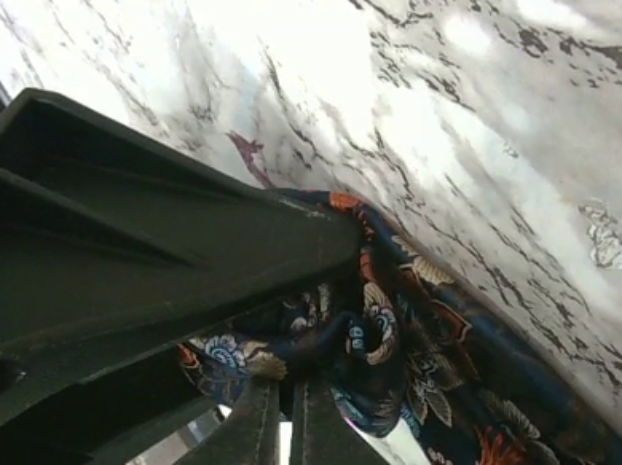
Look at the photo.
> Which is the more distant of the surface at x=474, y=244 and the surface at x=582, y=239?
the surface at x=474, y=244
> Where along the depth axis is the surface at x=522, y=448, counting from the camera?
approx. 0.121 m
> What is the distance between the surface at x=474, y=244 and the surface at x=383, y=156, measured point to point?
approx. 0.028 m
